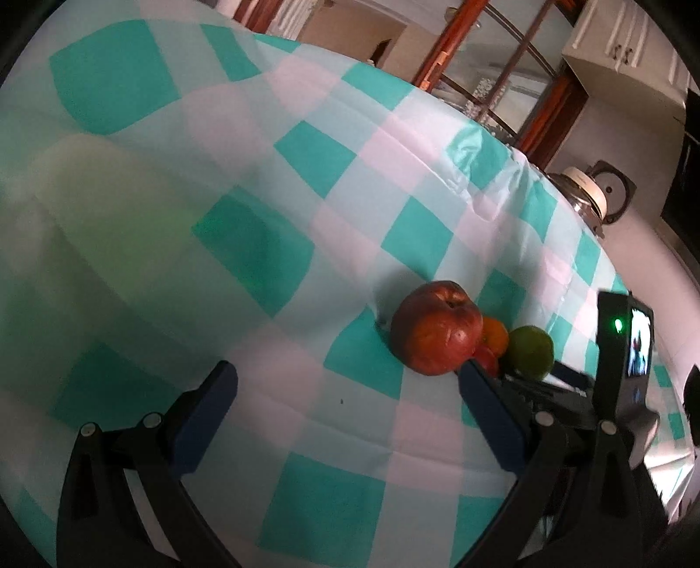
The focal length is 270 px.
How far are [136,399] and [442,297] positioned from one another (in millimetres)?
182

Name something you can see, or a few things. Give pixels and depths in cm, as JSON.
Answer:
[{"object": "teal-and-white checked tablecloth", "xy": [279, 131], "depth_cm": 17.1}]

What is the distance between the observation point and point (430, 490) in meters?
0.122

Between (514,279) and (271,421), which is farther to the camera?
(514,279)

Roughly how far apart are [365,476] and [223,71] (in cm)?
25.4

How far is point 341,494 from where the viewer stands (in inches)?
4.16

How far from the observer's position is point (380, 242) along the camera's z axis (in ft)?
0.704

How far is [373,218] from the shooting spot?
0.696ft

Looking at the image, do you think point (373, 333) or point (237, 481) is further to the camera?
point (373, 333)

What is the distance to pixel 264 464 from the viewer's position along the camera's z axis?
10.3 centimetres

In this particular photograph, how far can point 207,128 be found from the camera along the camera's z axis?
10.3 cm

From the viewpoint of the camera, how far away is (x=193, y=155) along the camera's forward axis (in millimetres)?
92

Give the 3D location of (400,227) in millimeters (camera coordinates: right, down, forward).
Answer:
(44, -50, 220)

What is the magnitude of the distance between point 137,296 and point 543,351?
0.289 meters

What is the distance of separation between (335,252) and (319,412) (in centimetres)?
10.5

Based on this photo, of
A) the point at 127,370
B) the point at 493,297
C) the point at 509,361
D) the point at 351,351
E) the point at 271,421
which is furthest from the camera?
the point at 493,297

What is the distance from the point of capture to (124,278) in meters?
0.067

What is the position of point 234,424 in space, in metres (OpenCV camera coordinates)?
(-0.055, 0.066, 0.110)
